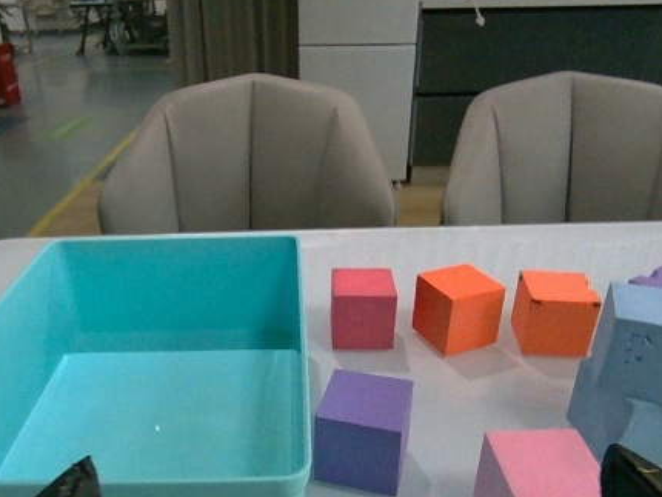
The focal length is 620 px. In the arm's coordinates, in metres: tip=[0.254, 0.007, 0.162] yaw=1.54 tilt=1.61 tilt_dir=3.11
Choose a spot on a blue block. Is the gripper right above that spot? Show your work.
Blue block: pixel (655, 333)
Spot straight below the gripper: below the image
Offset right in the image ≈ 0.238 m
Offset up in the image ≈ 0.262 m
Image right, in the arm's axes = (cos(yaw), sin(yaw)) = (cos(1.54), sin(1.54)) = (0.031, 1.000)
Image up, in the arm's axes = (-sin(yaw), cos(yaw)) = (-1.000, 0.031)
Move = offset right · image right + offset up · image up = 0.238 · (0.031, 1.000) + 0.262 · (-1.000, 0.031) = (-0.255, 0.246) m
New position = tip + move = (0.254, 0.007) + (-0.255, 0.246) = (-0.001, 0.253) m
Distance to move = √((-0.255)² + 0.246²) = 0.354 m
Lined up (within 0.02 m)? 0.354 ≥ 0.02, so no
